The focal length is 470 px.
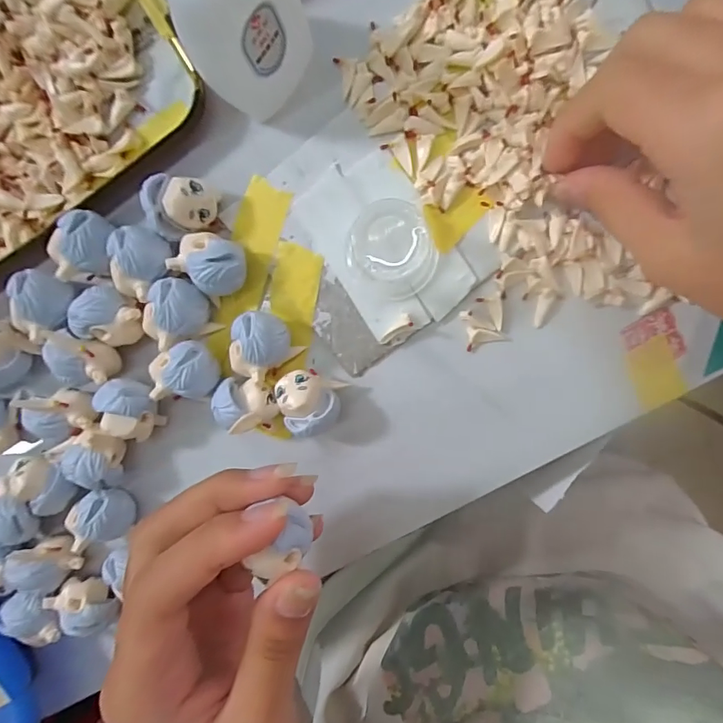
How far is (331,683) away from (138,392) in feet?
0.785

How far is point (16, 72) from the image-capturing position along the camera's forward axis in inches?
7.76

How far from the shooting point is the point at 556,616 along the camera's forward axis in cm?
22.2

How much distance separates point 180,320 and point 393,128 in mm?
114

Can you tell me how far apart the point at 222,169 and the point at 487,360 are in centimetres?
13.7

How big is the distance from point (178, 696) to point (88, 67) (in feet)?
0.749

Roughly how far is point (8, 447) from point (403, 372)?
0.181 m

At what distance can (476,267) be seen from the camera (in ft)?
0.634

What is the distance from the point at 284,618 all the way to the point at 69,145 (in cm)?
20.0

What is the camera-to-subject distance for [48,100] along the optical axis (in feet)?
0.649

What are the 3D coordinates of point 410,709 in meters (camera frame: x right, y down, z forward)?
(0.028, 0.196, 0.253)

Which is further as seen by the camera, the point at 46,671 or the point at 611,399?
the point at 46,671

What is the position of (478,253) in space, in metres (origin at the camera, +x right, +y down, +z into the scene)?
(0.049, -0.045, 0.194)

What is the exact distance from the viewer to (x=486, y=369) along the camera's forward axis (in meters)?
0.200

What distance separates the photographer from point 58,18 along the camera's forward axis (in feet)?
0.625

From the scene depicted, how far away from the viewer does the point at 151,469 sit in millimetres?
220

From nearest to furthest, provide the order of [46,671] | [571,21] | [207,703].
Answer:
1. [207,703]
2. [571,21]
3. [46,671]

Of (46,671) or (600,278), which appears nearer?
(600,278)

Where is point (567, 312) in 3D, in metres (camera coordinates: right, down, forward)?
(0.087, -0.021, 0.194)

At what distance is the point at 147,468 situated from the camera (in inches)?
8.67

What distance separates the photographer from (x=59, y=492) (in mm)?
206

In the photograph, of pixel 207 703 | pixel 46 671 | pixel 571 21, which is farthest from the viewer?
pixel 46 671

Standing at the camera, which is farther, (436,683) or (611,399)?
(436,683)
